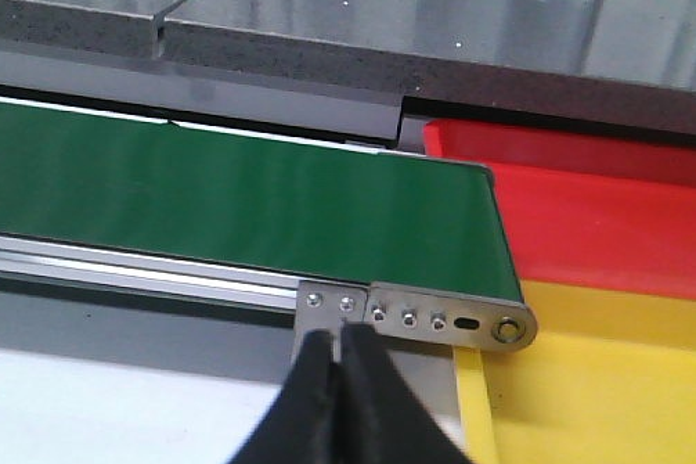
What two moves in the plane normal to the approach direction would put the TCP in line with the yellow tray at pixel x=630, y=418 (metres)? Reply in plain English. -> Pointing the fingers straight at the yellow tray at pixel x=630, y=418 calls for a shift of 0.150 meters to the right and 0.164 meters down.
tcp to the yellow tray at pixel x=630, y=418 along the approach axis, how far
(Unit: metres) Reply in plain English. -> Projected onto the approach axis, the distance from the fingertips to the yellow tray at pixel x=630, y=418 comes to 0.197 meters.
